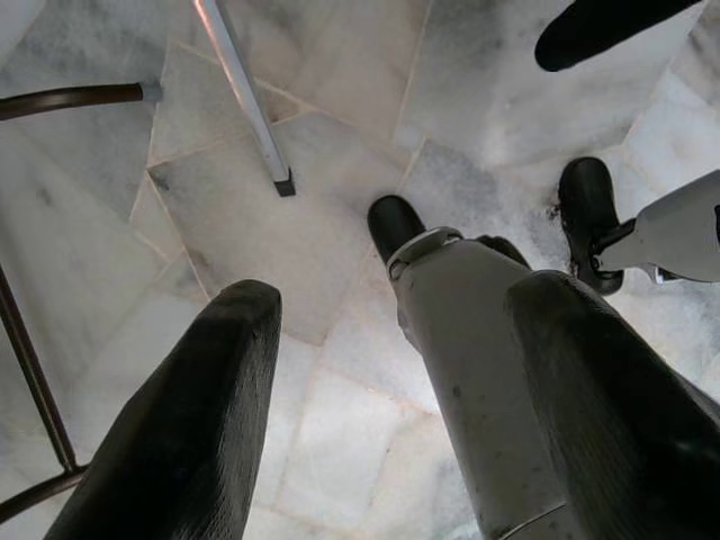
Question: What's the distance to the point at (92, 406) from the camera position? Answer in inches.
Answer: I'd estimate 25.9 in.

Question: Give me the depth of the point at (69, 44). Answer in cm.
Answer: Roughly 57.0 cm.

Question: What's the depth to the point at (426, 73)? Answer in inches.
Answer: 23.1 in from the camera.

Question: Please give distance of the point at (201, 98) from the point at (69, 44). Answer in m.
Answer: approx 0.178 m

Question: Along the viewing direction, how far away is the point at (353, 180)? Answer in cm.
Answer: 60.8 cm, roughly.

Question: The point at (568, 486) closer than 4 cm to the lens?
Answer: No

